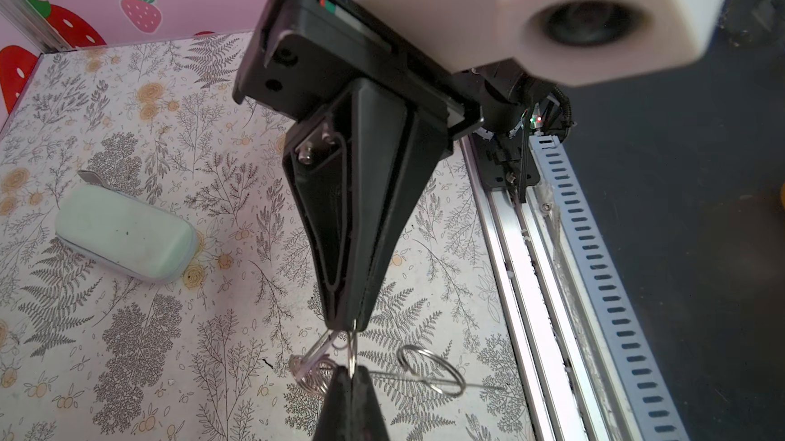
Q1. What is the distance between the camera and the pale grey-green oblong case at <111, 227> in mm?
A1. 349 mm.

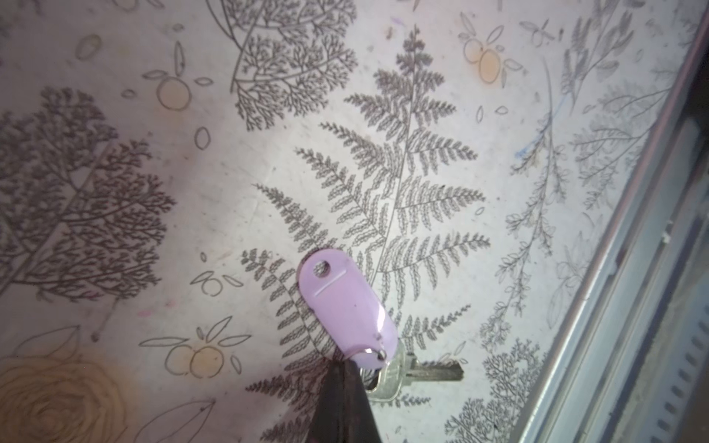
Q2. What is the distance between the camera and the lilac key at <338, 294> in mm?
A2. 93 mm.

